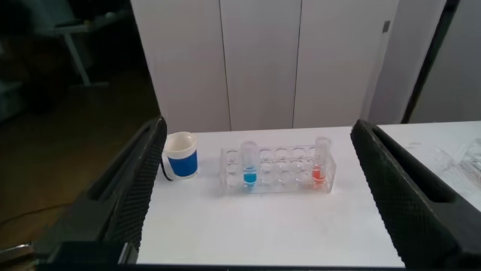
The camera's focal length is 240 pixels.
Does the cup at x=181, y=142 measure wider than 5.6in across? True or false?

False.

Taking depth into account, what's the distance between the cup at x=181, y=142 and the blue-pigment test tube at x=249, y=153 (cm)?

17.5cm.

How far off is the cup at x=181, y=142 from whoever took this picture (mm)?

567mm.

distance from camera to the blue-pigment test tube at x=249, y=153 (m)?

0.488m.

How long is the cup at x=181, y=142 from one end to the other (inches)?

4.2in.

